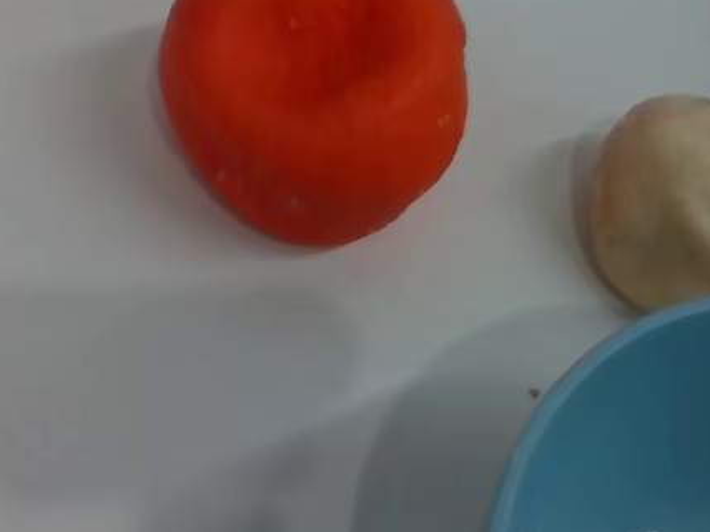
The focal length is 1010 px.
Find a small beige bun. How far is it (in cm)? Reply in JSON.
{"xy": [707, 200], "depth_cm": 26.7}
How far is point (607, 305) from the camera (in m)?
0.29
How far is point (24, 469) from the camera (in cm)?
23.8
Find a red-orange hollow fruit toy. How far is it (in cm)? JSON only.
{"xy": [311, 82], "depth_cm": 24.8}
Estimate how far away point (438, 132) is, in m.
0.25
